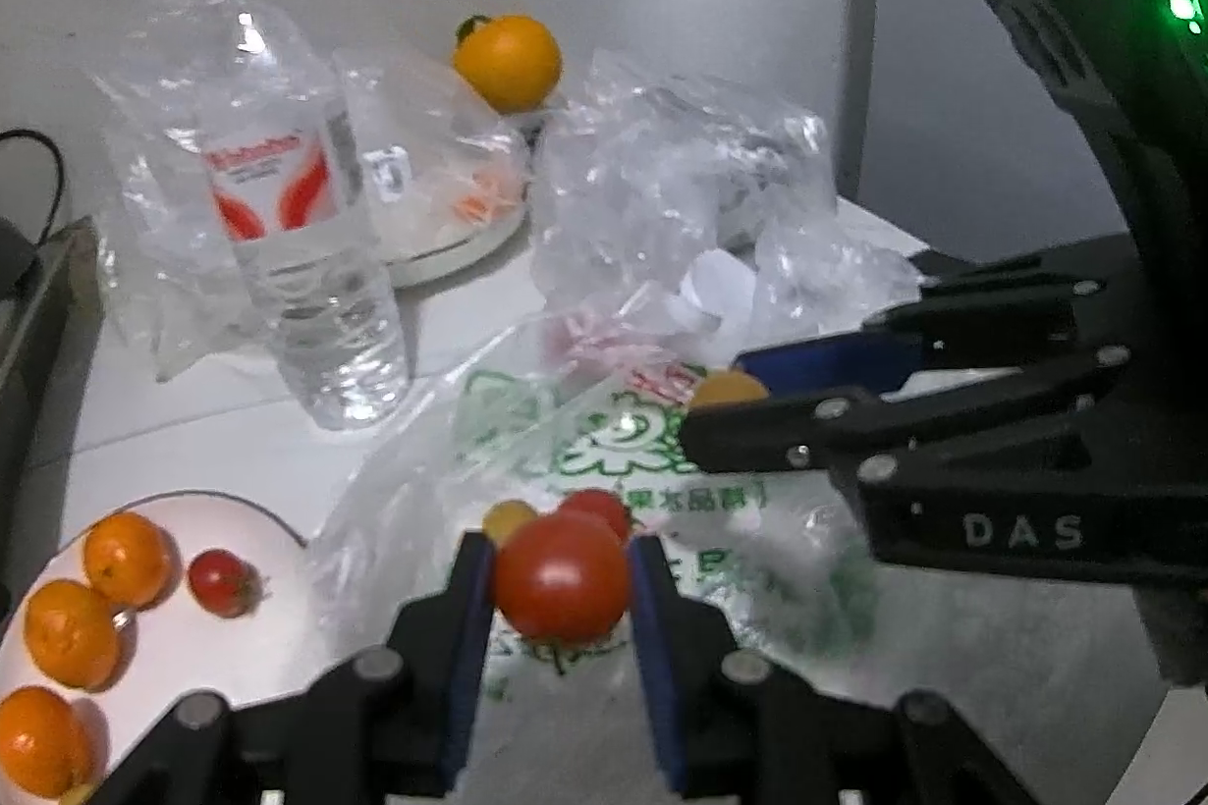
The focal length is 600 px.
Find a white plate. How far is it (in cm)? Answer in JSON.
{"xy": [181, 649], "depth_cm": 19.1}
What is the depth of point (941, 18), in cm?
38.8
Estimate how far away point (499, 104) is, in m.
0.476
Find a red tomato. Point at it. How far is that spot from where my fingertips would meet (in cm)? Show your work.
Where the fingertips would meet: at (555, 560), depth ≈ 13.1 cm
Red tomato: at (563, 586), depth ≈ 10.8 cm
Ahead = object depth − fingertip depth = 10.8 − 13.1 = -2.3 cm
Right of the fingertips ≈ 0.1 cm
Down from the fingertips ≈ -0.1 cm
Distance = √(ahead² + right² + down²) = √((-2.3)² + 0.1² + (-0.1)²) = 2.3 cm
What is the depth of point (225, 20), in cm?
17.5
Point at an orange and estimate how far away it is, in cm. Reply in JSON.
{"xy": [72, 639], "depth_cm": 15.7}
